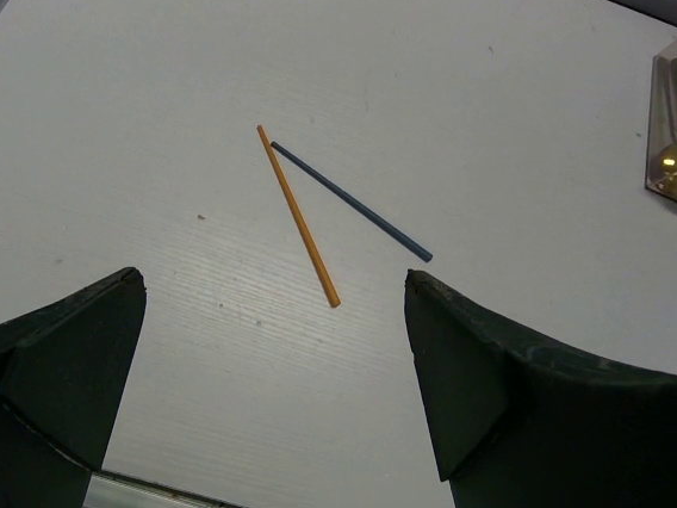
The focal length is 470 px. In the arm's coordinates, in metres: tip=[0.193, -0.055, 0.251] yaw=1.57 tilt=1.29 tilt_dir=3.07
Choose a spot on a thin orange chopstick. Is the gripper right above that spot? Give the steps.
Thin orange chopstick: at (334, 299)
Spot straight below the gripper: (215, 366)
Offset right in the picture ~ 0.097 m
Offset up in the picture ~ 0.057 m
Picture right, in the arm's axes = (cos(yaw), sin(yaw)) = (cos(1.57), sin(1.57)) = (0.001, 1.000)
Picture up, in the arm's axes = (-sin(yaw), cos(yaw)) = (-1.000, 0.001)
Move = offset right * picture right + offset up * picture up = 0.097 * (0.001, 1.000) + 0.057 * (-1.000, 0.001) = (-0.057, 0.097) m
New position = tip + move = (0.193, -0.055) + (-0.057, 0.097) = (0.136, 0.042) m
Length of the move = sqrt((-0.057)**2 + 0.097**2) = 0.113 m
Lined up (within 0.02 m)? 0.113 >= 0.02, so no
